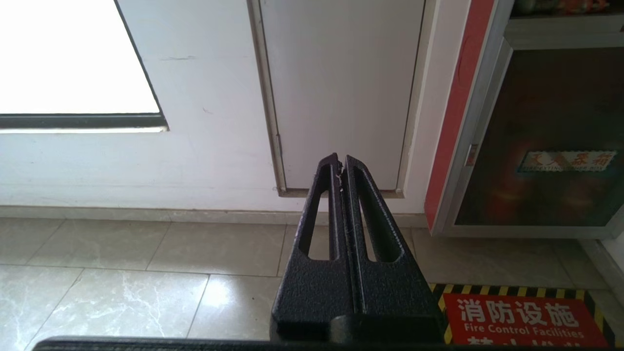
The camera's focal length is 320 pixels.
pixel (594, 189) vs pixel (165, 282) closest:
pixel (594, 189)
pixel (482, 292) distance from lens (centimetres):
125.0
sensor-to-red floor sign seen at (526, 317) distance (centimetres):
116.7
